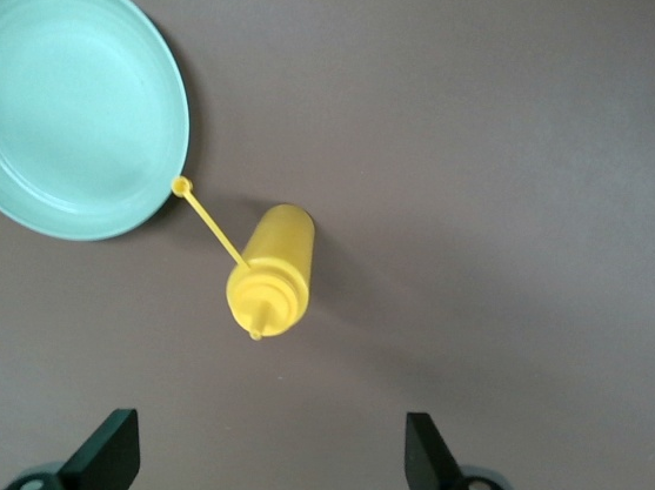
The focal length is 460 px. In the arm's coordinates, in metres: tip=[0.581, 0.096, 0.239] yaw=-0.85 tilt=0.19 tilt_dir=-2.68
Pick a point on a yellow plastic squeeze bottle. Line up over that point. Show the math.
Yellow plastic squeeze bottle: pixel (271, 277)
Going straight down, the gripper lands at: (293, 314)
Gap right in the picture ≈ -0.012 m
Gap up in the picture ≈ 0.021 m
Picture right, in the arm's axes = (cos(yaw), sin(yaw)) = (cos(-0.85), sin(-0.85)) = (0.660, -0.751)
Picture up, in the arm's axes = (-sin(yaw), cos(yaw)) = (0.751, 0.660)
Move = gap right · picture right + gap up · picture up = -0.012 · (0.660, -0.751) + 0.021 · (0.751, 0.660) = (0.008, 0.023) m
New position = tip + move = (0.581, 0.096) + (0.008, 0.023) = (0.589, 0.119) m
Distance to move = √(0.008² + 0.023²) = 0.024 m
Lined up before the move (within 0.02 m)? 0.024 ≥ 0.02, so no
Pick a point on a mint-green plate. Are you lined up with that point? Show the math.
Mint-green plate: pixel (59, 93)
Going straight down, the gripper lands at: (293, 314)
Gap right in the picture ≈ -0.193 m
Gap up in the picture ≈ 0.126 m
Picture right, in the arm's axes = (cos(yaw), sin(yaw)) = (cos(-0.85), sin(-0.85)) = (0.660, -0.751)
Picture up, in the arm's axes = (-sin(yaw), cos(yaw)) = (0.751, 0.660)
Move = gap right · picture right + gap up · picture up = -0.193 · (0.660, -0.751) + 0.126 · (0.751, 0.660) = (-0.033, 0.228) m
New position = tip + move = (0.581, 0.096) + (-0.033, 0.228) = (0.548, 0.324) m
Distance to move = √((-0.033)² + 0.228²) = 0.230 m
Lined up (within 0.02 m)? 0.230 ≥ 0.02, so no
